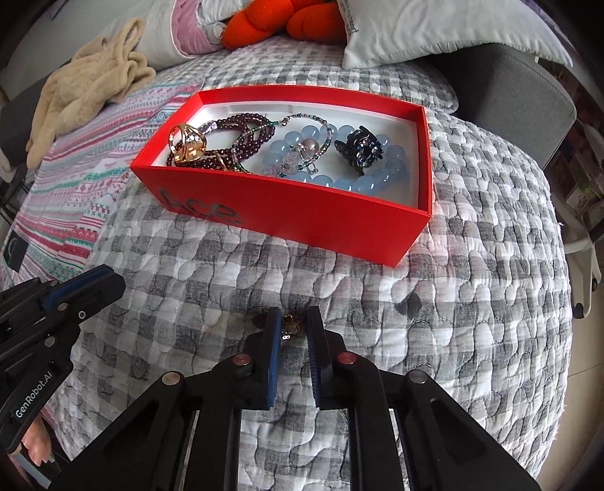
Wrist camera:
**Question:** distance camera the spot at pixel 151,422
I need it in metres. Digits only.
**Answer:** 0.05

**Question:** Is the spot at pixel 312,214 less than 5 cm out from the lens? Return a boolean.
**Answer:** False

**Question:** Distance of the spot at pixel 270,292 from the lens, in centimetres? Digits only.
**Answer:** 13

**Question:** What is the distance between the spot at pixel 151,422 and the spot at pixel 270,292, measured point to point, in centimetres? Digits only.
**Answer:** 10

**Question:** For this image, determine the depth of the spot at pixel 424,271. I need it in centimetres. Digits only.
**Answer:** 13

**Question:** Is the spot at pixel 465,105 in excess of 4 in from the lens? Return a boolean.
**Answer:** True

